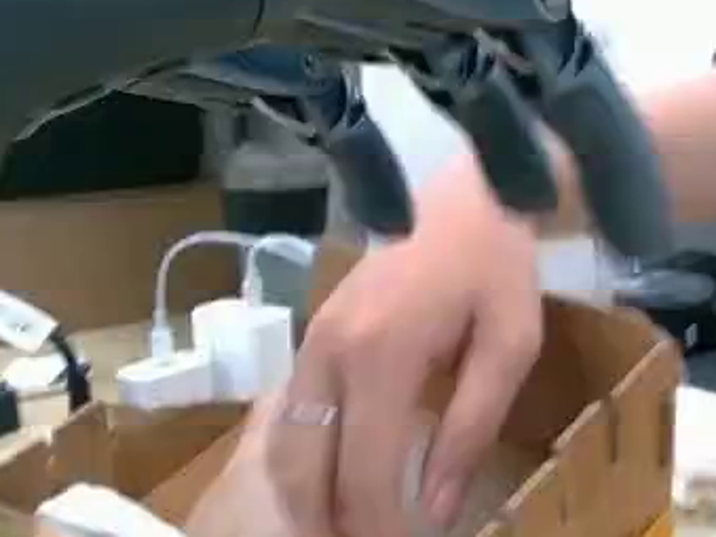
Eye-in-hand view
Question: Roughly how far is point x=104, y=316 from point x=93, y=174 in the actual scene?
Options: 91.5 cm | 23.1 cm | 11.6 cm | 46.0 cm
Answer: 11.6 cm

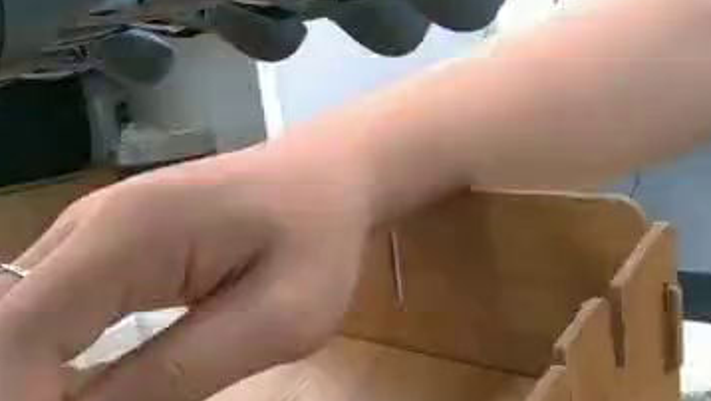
Question: Roughly how far is point x=416, y=306 from point x=426, y=306 in the actual scene, in centimetres?
Answer: 0.4 cm.

